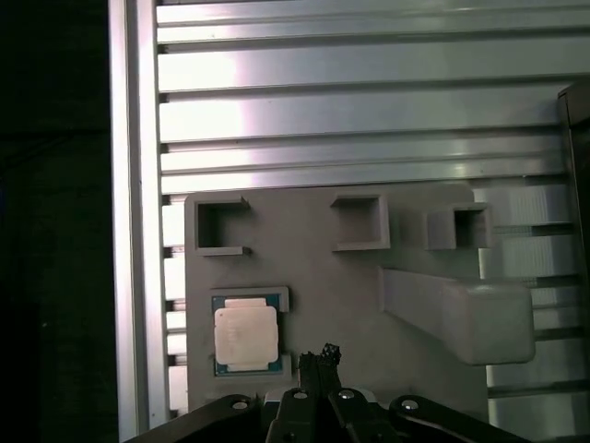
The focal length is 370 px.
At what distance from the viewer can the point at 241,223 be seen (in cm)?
27.2

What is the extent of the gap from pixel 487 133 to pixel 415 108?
6.0 cm

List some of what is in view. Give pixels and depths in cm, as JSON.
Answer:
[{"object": "cpu", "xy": [246, 336], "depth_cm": 25.0}]

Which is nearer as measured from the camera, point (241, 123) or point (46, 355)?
point (241, 123)

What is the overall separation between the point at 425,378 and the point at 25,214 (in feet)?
4.108

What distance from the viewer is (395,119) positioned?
284mm

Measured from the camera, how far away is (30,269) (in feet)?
3.602

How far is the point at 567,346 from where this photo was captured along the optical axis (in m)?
0.276

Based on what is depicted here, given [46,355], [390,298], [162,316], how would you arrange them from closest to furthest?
[390,298] → [162,316] → [46,355]

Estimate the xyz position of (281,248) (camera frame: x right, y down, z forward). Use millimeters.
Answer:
(-9, 16, 271)

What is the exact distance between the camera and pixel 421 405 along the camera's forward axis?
11.5cm

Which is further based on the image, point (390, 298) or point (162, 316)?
point (162, 316)

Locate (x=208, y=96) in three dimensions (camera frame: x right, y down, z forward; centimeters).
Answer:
(-6.6, -10.1, 28.4)

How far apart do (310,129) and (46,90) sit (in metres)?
1.194

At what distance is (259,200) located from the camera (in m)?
0.273

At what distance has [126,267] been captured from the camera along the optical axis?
0.893 feet

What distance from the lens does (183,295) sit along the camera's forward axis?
0.273m

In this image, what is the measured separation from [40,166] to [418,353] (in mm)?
1243
